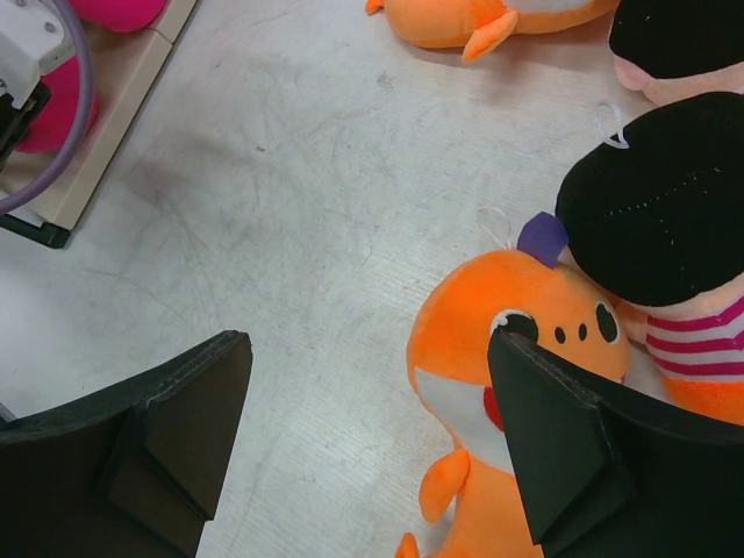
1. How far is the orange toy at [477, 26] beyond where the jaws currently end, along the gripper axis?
10.5 inches.
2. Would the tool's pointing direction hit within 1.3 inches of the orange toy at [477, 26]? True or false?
False.
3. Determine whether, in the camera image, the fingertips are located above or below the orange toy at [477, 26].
Below.
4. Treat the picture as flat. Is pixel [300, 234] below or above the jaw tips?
Above.
